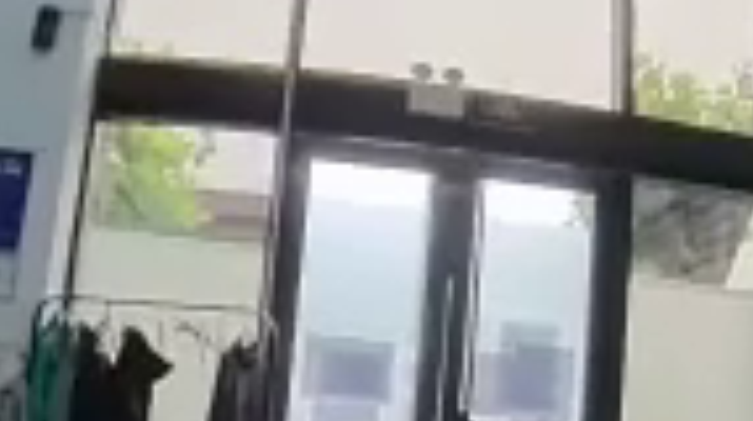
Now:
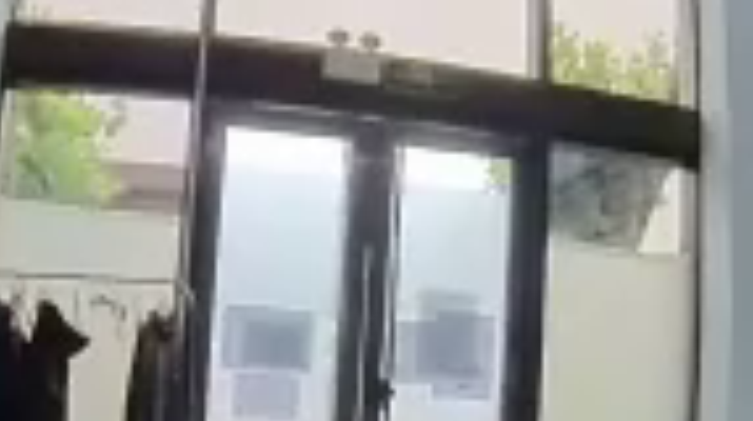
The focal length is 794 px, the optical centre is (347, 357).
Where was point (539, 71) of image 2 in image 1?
[623, 103]
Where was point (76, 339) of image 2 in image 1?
[160, 364]
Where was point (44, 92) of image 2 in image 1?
[136, 123]
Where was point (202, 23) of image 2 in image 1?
[289, 57]
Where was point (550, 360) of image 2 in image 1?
[630, 396]
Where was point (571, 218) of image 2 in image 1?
[655, 252]
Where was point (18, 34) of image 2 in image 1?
[110, 67]
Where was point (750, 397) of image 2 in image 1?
out of view
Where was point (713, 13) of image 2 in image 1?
out of view
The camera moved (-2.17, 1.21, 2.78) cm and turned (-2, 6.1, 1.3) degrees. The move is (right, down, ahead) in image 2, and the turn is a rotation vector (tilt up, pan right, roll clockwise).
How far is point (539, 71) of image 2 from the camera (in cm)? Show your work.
Same point in image 1: (623, 103)
Lens distortion: too large to triangulate
Depth by eye: about 385.2 cm
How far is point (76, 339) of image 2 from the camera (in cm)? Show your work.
Same point in image 1: (160, 364)
Lens distortion: too large to triangulate
Depth by eye: about 308.0 cm
